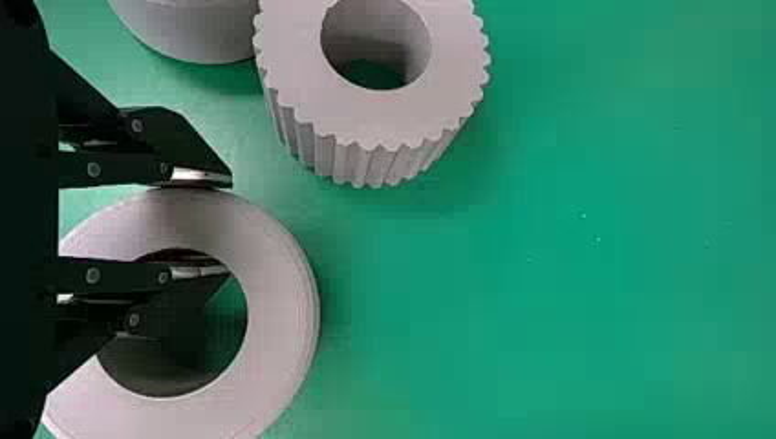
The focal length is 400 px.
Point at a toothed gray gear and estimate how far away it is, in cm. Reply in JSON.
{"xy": [366, 134], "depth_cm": 16.2}
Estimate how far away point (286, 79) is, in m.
0.160
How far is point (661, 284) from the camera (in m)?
0.218
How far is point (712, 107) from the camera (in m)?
0.251
